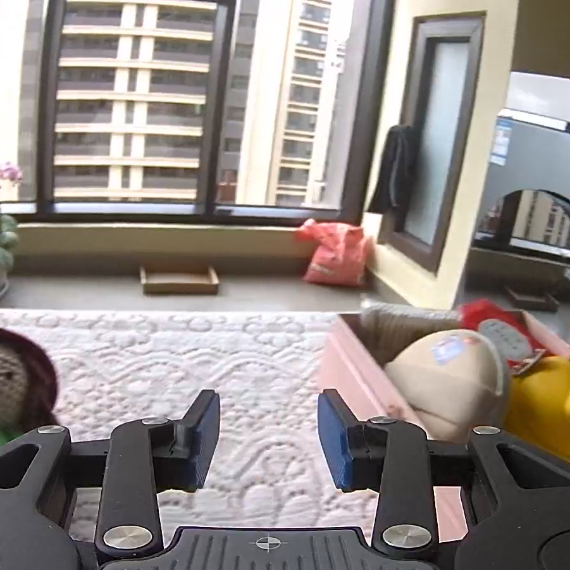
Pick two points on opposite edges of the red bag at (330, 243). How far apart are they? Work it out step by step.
Real size: about 26.5 cm
Endpoints: (327, 284), (333, 222)
Apparent size = sqrt((333 - 327)^2 + (284 - 222)^2) = 62 px
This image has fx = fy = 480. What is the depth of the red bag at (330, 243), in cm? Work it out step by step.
Distance from the camera = focal length * real size / apparent size = 480 * 26.5 / 62 = 205.2 cm
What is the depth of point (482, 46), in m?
1.312
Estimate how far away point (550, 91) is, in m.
1.054
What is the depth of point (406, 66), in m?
1.746
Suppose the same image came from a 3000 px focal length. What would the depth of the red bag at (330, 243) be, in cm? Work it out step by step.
Distance from the camera = focal length * real size / apparent size = 3000 * 26.5 / 62 = 1282.3 cm
